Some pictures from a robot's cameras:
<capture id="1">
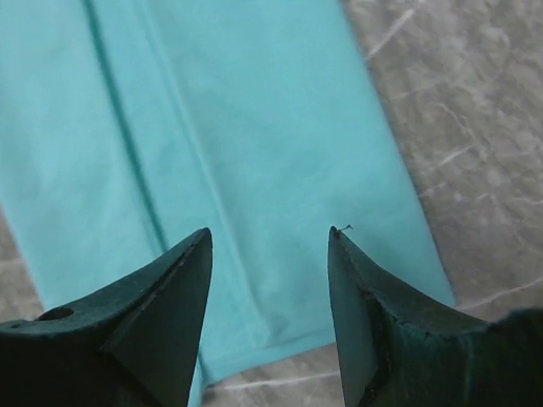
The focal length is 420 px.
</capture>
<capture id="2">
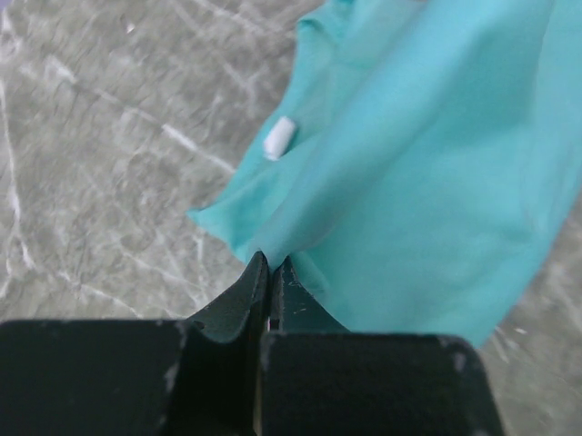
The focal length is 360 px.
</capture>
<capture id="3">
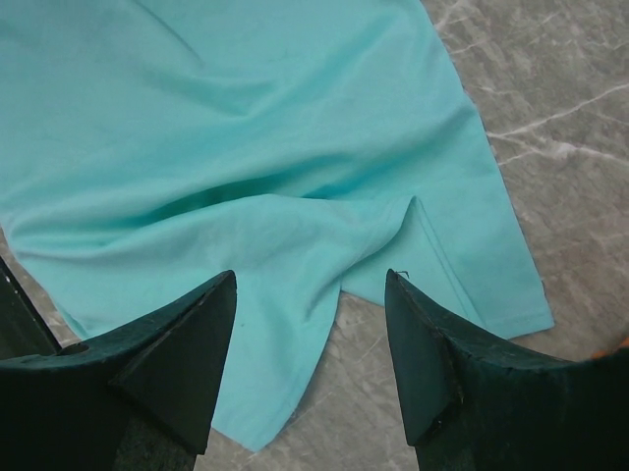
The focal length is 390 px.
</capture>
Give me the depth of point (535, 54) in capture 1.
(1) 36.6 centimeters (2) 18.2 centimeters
2
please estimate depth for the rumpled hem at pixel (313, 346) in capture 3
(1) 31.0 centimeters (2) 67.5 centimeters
1
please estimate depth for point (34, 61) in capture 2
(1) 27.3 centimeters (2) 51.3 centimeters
1
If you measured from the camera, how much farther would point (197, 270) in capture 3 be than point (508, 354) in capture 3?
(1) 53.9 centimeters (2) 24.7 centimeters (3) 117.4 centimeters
2
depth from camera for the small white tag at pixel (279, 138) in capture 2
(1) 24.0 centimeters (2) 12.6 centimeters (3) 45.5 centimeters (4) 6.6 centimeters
1
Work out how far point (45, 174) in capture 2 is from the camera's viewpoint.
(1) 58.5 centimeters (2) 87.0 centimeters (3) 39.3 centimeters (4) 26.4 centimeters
4
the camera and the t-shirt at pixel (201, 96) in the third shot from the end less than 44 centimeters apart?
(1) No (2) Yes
2
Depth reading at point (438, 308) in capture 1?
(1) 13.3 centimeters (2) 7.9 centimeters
2
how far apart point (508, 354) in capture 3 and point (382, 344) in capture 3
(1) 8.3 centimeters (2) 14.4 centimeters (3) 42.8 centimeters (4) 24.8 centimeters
4
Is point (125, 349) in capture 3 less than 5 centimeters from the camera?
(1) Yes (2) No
2
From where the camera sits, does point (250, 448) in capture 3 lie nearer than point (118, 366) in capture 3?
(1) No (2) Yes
1
